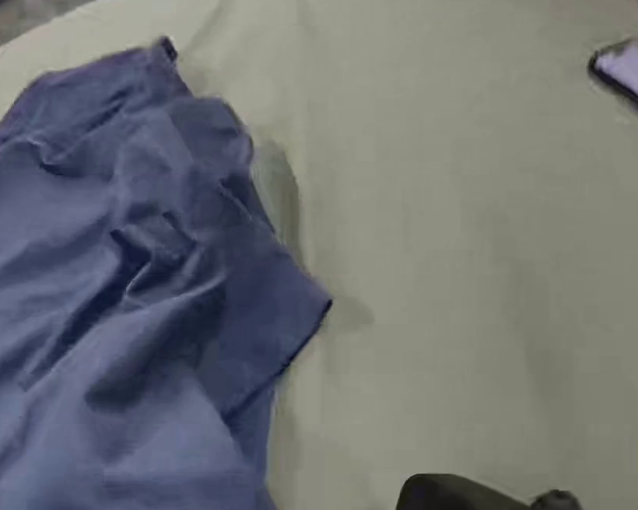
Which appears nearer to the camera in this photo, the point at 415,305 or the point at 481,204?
the point at 415,305

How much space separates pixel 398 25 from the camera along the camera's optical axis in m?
0.311

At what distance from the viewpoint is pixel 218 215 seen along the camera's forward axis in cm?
14.8

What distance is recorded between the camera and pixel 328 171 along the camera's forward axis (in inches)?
8.29

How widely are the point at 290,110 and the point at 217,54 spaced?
4.96 inches

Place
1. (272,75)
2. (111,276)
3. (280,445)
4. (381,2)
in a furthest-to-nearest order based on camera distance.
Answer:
(381,2) > (272,75) > (111,276) > (280,445)

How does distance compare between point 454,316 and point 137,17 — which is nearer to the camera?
point 454,316

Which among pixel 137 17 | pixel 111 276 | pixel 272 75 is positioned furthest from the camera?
pixel 137 17

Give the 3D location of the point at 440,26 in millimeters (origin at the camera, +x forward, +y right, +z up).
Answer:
(302, 101, 166)

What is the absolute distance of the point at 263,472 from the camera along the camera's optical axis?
0.408 feet

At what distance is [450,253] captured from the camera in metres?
0.171

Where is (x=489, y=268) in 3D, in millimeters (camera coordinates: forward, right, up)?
(164, 66, -5)

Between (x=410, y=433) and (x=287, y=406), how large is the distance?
0.040m

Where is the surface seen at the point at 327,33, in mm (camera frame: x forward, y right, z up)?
(316, 15, 167)

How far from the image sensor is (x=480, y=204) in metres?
0.186

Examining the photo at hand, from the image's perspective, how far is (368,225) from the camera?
0.608 ft

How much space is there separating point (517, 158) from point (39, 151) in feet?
0.892

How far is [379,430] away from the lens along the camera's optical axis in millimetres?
131

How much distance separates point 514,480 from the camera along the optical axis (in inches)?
4.56

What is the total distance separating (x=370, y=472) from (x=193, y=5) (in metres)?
0.502

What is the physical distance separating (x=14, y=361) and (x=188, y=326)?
90 millimetres

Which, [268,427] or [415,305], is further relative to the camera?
[415,305]

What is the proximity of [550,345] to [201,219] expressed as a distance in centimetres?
12.9
